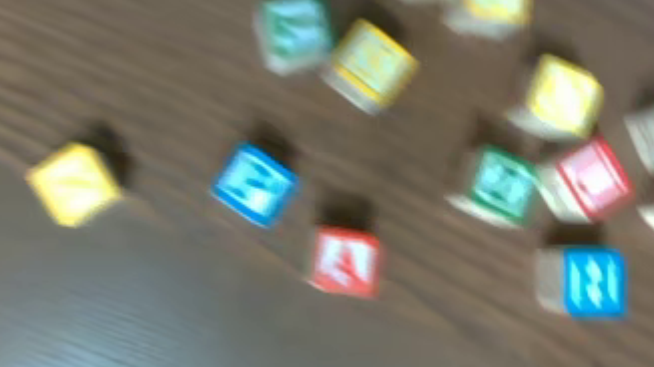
what is distance of the spot at pixel 3,99 to the camera approximately 12.9 inches
what is distance of the spot at pixel 35,233 to the camera approximately 12.9 inches
what is distance of the spot at pixel 65,73 to the camera approximately 13.1 inches
what is distance of the spot at pixel 33,277 to the camera approximately 12.8 inches
what is distance of the spot at pixel 630,287 to the camera approximately 14.8 inches
